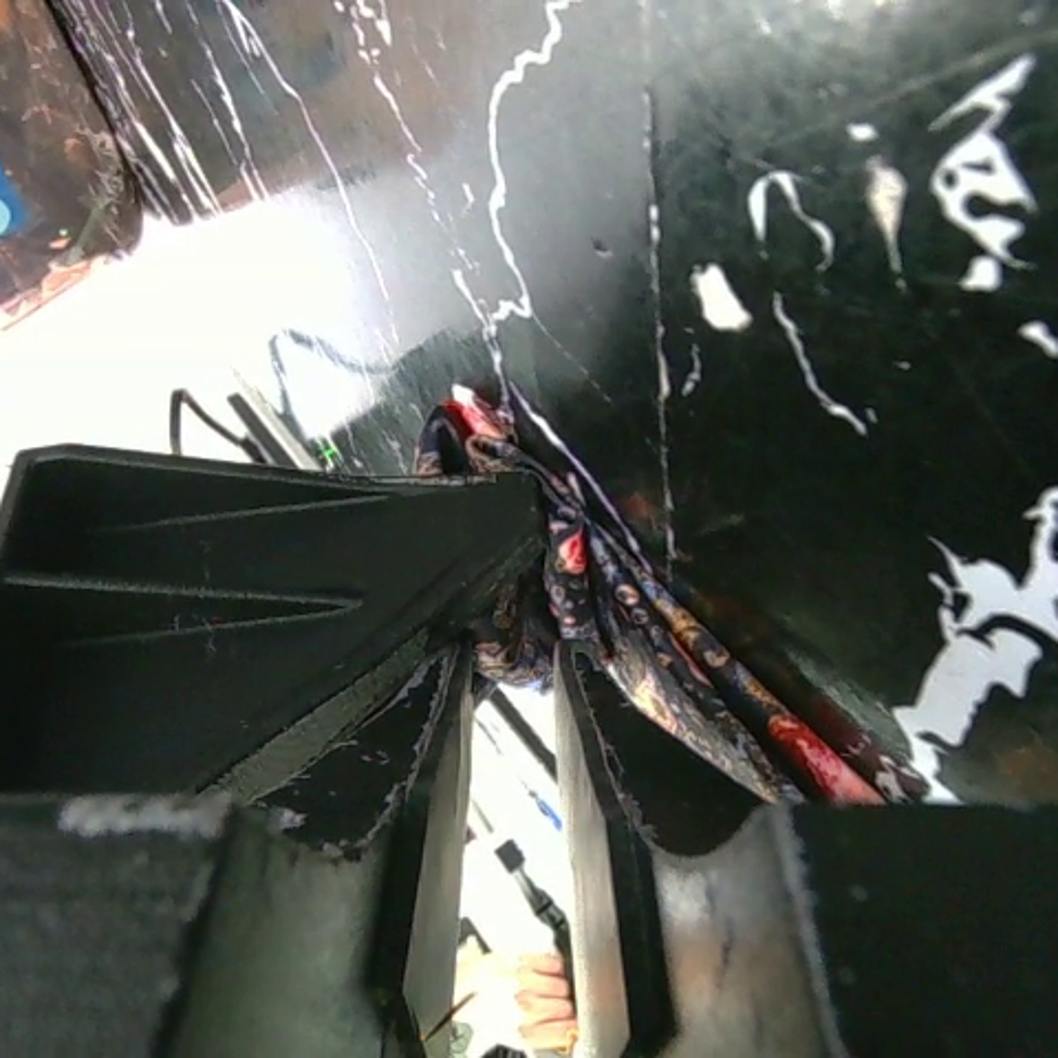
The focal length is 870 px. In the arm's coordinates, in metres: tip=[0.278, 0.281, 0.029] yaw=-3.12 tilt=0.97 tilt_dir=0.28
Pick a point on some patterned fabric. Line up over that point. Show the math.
Patterned fabric: at (594, 594)
Where the gripper would land: (599, 592)
Offset right in the image ≈ -0.002 m
Offset up in the image ≈ -0.004 m
Image right, in the arm's axes = (cos(yaw), sin(yaw)) = (cos(-3.12), sin(-3.12)) = (-1.000, -0.022)
Image up, in the arm's axes = (-sin(yaw), cos(yaw)) = (0.022, -1.000)
Move = offset right × image right + offset up × image up = -0.002 × (-1.000, -0.022) + (-0.004) × (0.022, -1.000) = (0.002, 0.004) m
Goal = tip + move = (0.278, 0.281) + (0.002, 0.004) = (0.280, 0.285) m
Distance to move = √(0.002² + 0.004²) = 0.004 m
Lined up before moving (within 0.02 m)? 0.004 < 0.02, so yes
